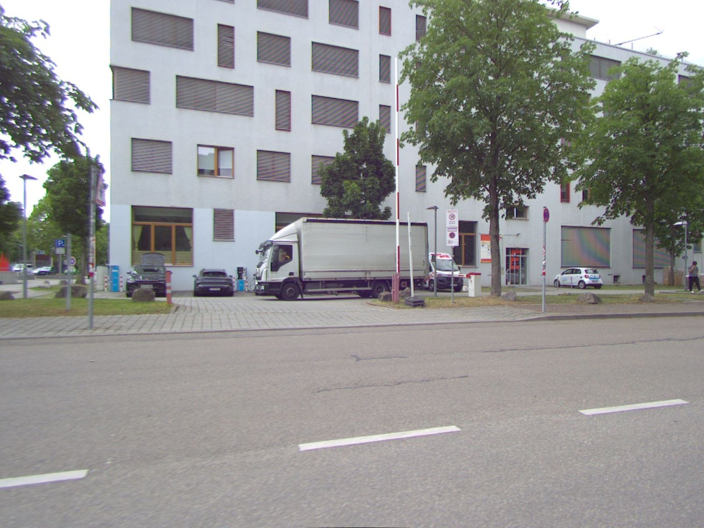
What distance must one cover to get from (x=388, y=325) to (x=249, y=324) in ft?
10.0

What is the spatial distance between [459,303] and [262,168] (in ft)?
61.9

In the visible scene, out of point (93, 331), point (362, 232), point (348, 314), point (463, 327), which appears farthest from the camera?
point (362, 232)

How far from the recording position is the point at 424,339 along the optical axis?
787 centimetres

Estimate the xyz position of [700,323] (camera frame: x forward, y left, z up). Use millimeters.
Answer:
(10576, -8668, -1417)

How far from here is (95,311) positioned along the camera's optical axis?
34.5 ft

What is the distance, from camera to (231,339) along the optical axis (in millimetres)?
7841

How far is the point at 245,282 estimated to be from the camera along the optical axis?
27.3 meters

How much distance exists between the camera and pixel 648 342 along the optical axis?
26.2 feet

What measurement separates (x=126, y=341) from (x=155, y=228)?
27534 millimetres

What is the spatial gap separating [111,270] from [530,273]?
99.5 feet

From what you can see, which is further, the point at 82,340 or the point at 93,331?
the point at 93,331

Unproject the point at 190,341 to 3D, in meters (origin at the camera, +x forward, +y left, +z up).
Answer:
(7.50, 2.77, -1.28)

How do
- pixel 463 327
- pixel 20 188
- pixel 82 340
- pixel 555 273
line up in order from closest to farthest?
1. pixel 82 340
2. pixel 463 327
3. pixel 20 188
4. pixel 555 273

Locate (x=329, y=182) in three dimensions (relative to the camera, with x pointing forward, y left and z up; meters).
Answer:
(26.28, 1.35, 4.73)

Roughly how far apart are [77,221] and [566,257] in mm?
38872

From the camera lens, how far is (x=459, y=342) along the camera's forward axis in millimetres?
7794

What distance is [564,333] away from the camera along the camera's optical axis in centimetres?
886

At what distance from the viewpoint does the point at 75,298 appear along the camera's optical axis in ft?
40.4

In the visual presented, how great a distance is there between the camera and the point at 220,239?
89.7ft

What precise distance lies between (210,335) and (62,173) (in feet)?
102

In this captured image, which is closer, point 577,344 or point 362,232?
point 577,344

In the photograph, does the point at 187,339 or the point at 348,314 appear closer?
the point at 187,339
